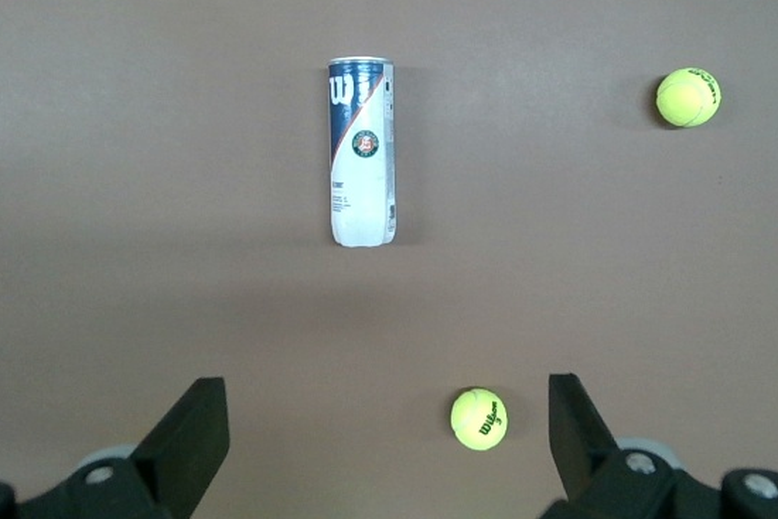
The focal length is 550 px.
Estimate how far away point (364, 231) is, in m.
0.61
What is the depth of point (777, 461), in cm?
68.8
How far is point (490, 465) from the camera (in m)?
0.70
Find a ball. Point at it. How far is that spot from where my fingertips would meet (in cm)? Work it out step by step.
Where the fingertips would meet: pixel (389, 383), depth ≈ 16.4 cm
Ball: pixel (480, 419), depth ≈ 63.2 cm
Ahead = object depth - fingertip depth = 63.2 - 16.4 = 46.8 cm
Right of the fingertips ≈ 7.5 cm
Down from the fingertips ≈ 21.2 cm
Distance = √(ahead² + right² + down²) = √(46.8² + 7.5² + 21.2²) = 51.9 cm
